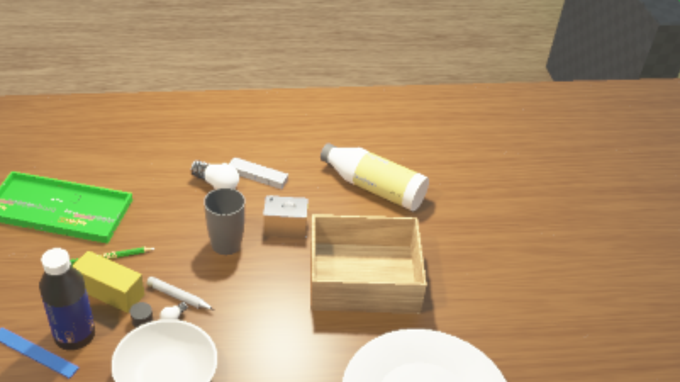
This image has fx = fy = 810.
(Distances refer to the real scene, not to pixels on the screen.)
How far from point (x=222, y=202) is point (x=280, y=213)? 3.3in
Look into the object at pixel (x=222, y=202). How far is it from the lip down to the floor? 3.2in
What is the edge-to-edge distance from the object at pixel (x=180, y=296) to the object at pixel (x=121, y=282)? 0.5in
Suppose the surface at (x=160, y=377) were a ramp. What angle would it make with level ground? 0°
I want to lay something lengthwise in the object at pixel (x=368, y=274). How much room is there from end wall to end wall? 5.5in
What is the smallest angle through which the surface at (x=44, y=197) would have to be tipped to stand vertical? 90°
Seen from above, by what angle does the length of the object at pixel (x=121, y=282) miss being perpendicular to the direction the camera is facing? 26°
